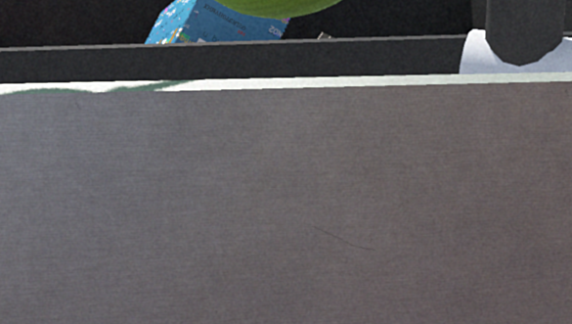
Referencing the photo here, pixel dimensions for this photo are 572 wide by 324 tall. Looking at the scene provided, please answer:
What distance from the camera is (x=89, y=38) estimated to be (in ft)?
3.92

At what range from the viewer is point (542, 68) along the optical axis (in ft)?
2.64

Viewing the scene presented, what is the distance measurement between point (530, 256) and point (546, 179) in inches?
1.57

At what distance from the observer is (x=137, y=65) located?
81.7 cm

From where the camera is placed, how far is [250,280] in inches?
21.50

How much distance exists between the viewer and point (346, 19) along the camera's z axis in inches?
50.50

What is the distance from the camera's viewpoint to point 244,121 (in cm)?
52.4

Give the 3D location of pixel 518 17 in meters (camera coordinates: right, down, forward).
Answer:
(0.156, -0.097, 0.797)

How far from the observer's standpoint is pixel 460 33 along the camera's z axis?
4.376 feet

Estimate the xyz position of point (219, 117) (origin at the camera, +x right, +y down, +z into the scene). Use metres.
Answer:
(-0.029, -0.019, 0.521)

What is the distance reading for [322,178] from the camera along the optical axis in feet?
1.78

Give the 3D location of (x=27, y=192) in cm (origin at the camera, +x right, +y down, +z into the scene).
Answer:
(-11.2, 1.3, 50.7)

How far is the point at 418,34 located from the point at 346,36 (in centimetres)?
8.6

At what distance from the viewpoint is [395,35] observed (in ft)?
4.29
